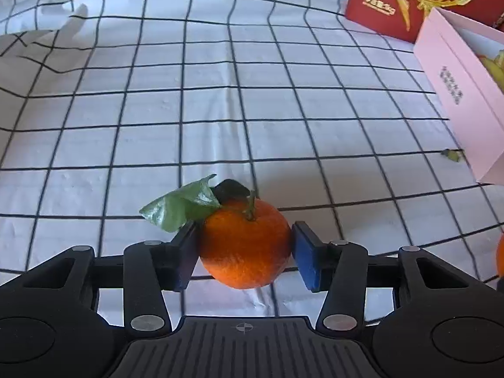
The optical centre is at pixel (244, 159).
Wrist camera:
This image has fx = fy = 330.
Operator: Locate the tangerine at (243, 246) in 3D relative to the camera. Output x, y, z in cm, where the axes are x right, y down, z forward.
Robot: (0.0, 3.8, 12.3)
